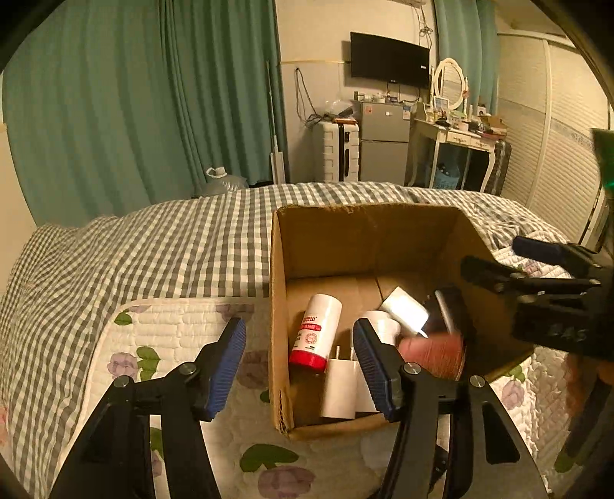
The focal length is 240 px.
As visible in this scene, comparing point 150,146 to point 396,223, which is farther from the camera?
point 150,146

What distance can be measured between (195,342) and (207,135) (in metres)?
2.044

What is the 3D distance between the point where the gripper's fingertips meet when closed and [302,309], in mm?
133

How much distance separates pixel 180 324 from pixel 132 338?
66 mm

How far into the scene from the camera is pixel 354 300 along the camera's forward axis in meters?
0.269

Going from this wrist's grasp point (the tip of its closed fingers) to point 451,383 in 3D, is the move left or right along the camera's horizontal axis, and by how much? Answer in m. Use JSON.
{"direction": "right", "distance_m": 0.055}

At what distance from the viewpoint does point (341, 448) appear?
0.168m

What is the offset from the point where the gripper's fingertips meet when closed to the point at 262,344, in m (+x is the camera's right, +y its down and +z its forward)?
(-0.037, 0.051, 0.106)

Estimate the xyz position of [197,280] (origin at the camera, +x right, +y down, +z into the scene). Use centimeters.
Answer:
(-12.9, 2.2, 28.4)

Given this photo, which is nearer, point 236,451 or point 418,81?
point 236,451

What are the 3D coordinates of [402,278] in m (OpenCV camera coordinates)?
(0.135, 0.019, 0.285)

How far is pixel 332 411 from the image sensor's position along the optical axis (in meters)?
0.156

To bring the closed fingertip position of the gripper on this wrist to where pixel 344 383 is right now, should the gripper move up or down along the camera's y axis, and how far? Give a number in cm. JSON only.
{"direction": "down", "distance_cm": 6.1}

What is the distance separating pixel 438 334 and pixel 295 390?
160mm

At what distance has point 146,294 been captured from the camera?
259 millimetres

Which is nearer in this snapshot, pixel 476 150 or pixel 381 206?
pixel 381 206

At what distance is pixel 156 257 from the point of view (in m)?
0.312

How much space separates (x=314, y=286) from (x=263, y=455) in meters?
0.196

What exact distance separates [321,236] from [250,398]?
17.7cm

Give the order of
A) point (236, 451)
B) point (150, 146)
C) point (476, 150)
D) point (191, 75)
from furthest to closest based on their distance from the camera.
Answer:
point (476, 150) > point (191, 75) > point (150, 146) > point (236, 451)

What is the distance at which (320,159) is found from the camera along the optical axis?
1.624m

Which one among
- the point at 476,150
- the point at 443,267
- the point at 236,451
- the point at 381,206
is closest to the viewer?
the point at 236,451

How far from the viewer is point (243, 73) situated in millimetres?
1421

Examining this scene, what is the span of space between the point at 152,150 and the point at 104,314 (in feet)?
4.921

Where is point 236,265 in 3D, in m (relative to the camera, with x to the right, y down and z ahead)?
(-0.080, 0.003, 0.300)

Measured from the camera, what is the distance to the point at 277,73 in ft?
4.702

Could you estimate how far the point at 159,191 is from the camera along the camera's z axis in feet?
4.510
